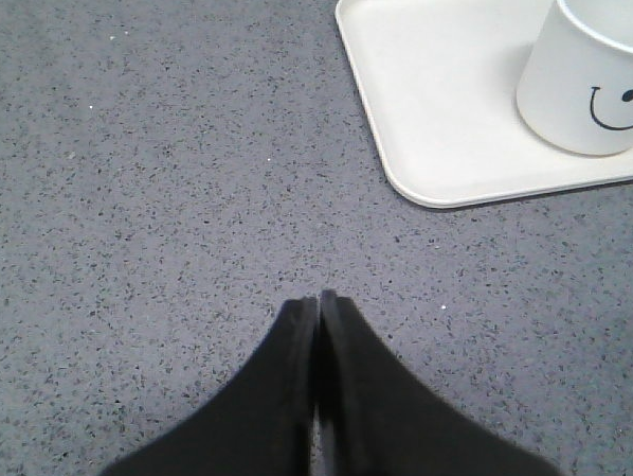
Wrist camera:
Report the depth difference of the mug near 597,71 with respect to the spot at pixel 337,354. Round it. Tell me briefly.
It's 19 cm deeper.
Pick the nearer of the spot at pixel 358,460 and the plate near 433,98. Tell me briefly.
the spot at pixel 358,460
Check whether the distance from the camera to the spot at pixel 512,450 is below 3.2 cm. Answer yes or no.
No
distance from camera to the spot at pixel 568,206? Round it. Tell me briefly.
Around 32 cm.
